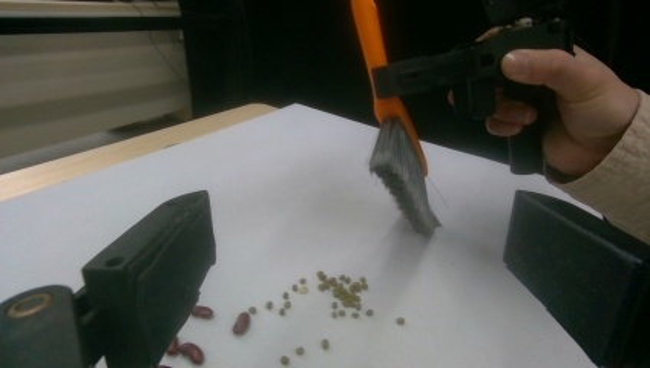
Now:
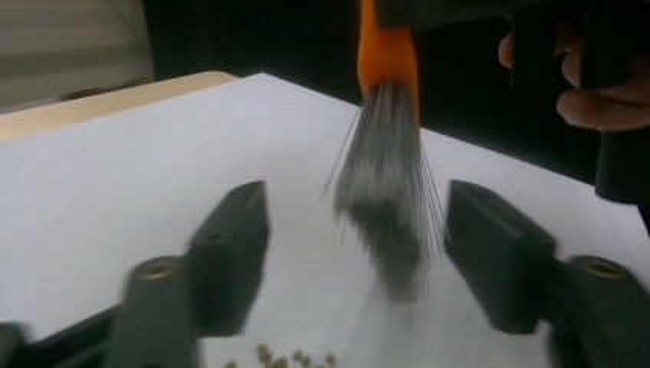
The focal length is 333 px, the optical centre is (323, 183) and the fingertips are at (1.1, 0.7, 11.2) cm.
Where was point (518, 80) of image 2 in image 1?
[458, 112]
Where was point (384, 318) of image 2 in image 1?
[398, 243]
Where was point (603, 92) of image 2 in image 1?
[495, 117]
